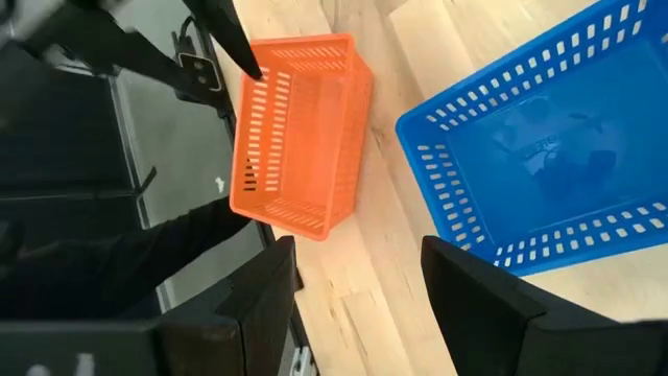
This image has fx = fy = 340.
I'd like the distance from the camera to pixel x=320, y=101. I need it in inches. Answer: 12.7 in
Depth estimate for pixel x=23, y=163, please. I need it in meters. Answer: 1.648 m
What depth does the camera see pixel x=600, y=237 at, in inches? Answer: 7.0 in
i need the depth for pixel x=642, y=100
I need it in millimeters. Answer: 194 mm
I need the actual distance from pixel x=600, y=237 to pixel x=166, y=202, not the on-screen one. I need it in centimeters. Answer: 200.9 cm
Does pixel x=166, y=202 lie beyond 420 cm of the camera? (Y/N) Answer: N
